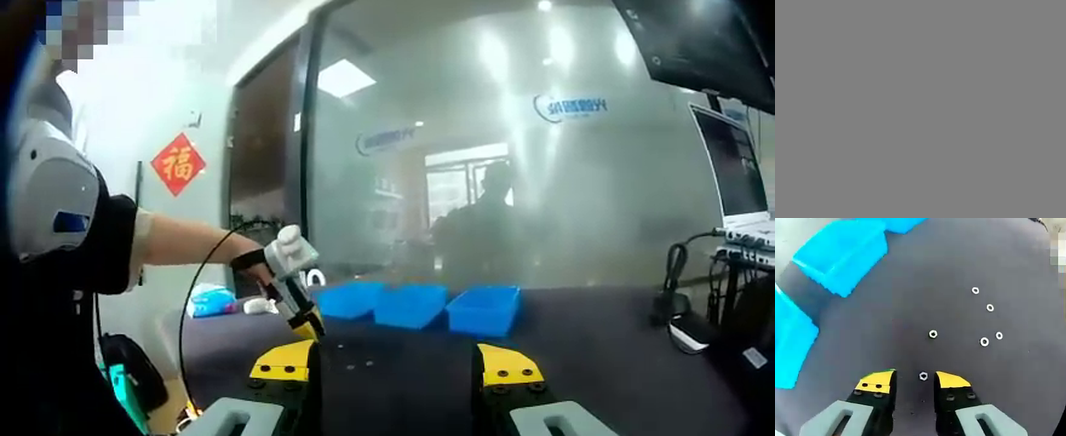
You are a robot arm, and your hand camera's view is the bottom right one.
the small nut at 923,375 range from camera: 13.6 cm
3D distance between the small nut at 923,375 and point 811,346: 15.3 cm
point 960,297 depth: 16.6 cm
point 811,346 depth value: 14.7 cm
